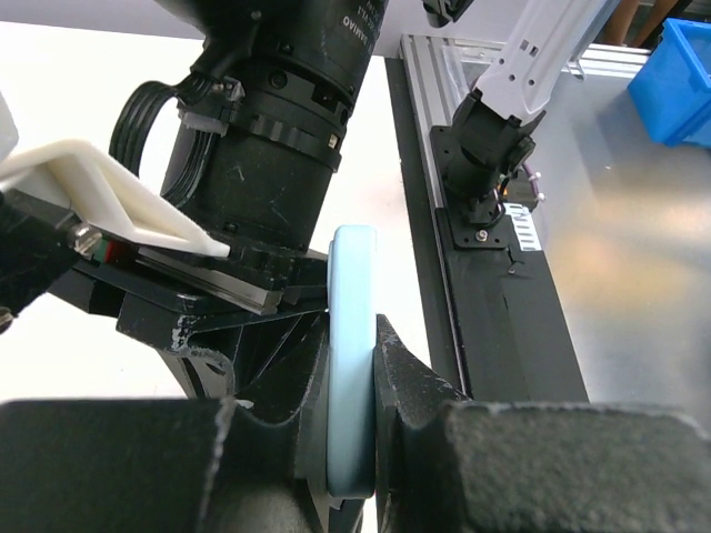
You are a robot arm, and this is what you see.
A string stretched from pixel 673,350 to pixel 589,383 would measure thirteen centimetres.
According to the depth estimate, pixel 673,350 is fifty-one centimetres from the camera.
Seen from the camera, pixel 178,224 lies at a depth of eleven centimetres.
